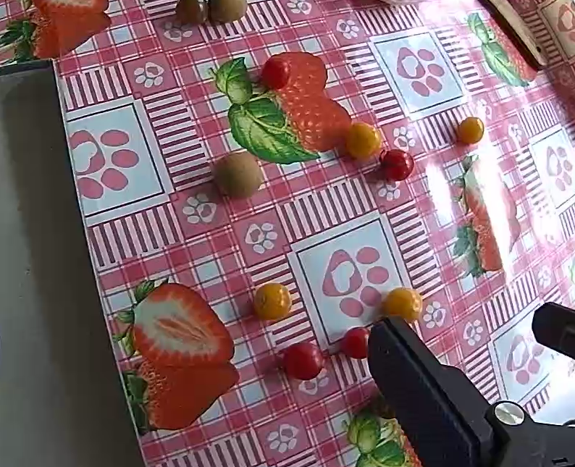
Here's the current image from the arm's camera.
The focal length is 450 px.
the spot at (439,453) depth from viewpoint:
8.2 cm.
farther object (the spot at (308,420) | the spot at (404,389)):
The spot at (308,420).
the spot at (397,358) distance from lens:
10.6 cm.
the spot at (397,358) distance from the spot at (178,341):
17.1 cm.
